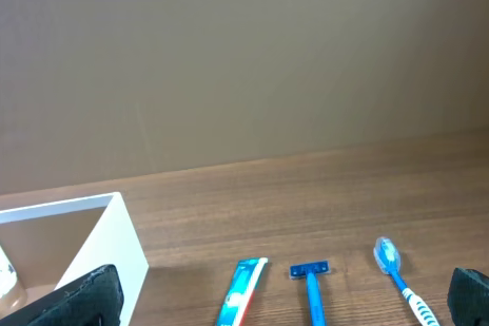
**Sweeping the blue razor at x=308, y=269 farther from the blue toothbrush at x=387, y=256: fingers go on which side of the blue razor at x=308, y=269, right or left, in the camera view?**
Right.

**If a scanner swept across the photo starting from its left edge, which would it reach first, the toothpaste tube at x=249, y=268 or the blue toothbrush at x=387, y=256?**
The toothpaste tube.

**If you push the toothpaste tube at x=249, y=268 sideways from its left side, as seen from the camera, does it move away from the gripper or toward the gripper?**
Toward the gripper.

